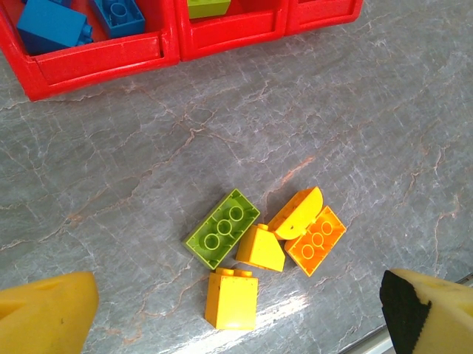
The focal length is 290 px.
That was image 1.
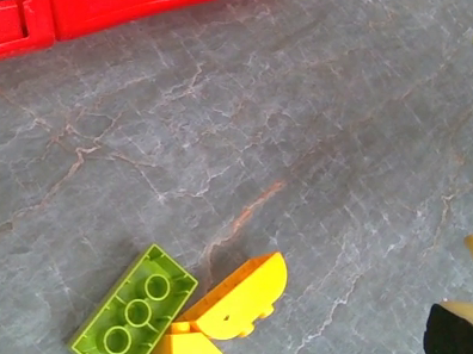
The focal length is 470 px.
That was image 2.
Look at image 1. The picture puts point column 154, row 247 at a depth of 23.9 cm.
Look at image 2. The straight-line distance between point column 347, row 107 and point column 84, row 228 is 22.7 cm.
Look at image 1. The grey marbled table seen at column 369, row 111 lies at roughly 36.8 cm from the camera.
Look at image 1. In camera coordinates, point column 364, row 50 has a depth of 39.0 cm.
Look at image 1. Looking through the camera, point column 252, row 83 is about 31.1 cm away.
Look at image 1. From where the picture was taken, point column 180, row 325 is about 23.3 cm away.
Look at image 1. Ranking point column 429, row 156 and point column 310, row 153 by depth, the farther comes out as point column 429, row 156.
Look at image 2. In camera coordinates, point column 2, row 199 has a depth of 23.1 cm.
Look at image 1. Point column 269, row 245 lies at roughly 24.3 cm from the camera.
